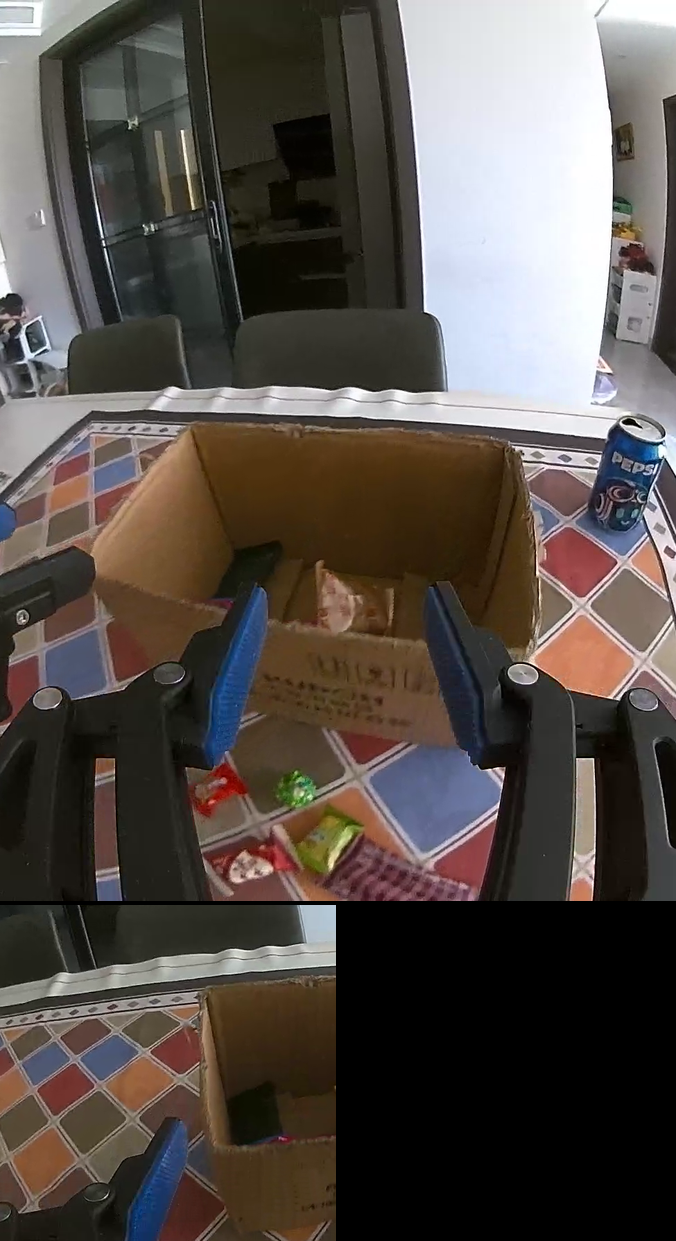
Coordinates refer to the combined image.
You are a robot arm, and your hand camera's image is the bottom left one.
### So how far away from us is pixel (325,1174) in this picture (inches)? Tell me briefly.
The distance from the camera to pixel (325,1174) is 7.4 in.

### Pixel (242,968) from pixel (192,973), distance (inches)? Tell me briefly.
The direct distance between pixel (242,968) and pixel (192,973) works out to 3.5 in.

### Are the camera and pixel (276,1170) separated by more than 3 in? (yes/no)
Yes.

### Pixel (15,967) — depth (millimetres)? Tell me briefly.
The range from the camera to pixel (15,967) is 806 mm.

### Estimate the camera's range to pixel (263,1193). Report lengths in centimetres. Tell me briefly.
From where the picture was taken, pixel (263,1193) is about 20.7 cm away.

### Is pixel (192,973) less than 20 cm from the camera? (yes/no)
No.

